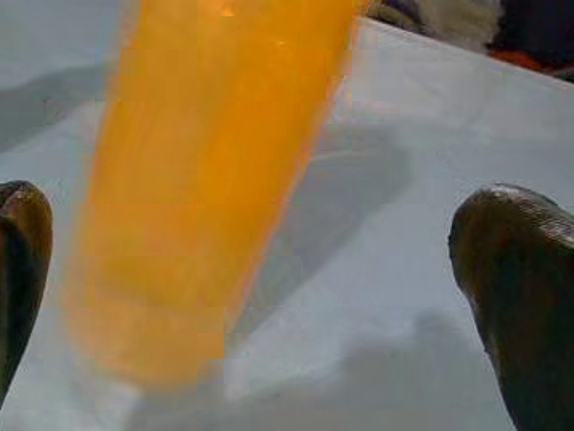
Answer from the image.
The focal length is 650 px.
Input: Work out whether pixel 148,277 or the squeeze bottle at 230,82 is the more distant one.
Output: pixel 148,277
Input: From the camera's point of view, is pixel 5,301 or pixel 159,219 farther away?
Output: pixel 159,219
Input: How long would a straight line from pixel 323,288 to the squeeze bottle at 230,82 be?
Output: About 13.0 cm, straight-line.
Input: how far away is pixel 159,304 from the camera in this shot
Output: 17.9 cm, roughly.
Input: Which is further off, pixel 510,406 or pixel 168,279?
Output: Pixel 168,279 is the more distant one.
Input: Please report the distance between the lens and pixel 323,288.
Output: I'd estimate 25.8 cm.
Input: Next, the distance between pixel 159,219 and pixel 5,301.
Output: Looks like 8.5 cm.
